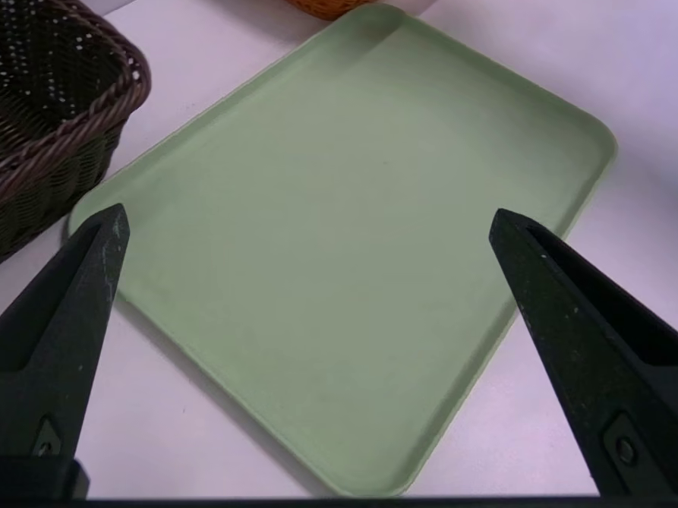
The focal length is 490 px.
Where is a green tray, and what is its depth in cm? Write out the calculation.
Position in the image: (313, 273)
Opposite edges: (182, 129), (505, 329)
Size in the image = √((505 - 182)² + (329 - 129)²) = 380 px
True size ≈ 27.5 cm
Depth = focal length · true size / size in the image = 490 · 27.5 / 380 = 35.5 cm
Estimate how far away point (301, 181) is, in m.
0.375
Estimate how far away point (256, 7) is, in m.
0.494
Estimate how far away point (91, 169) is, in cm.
31.6
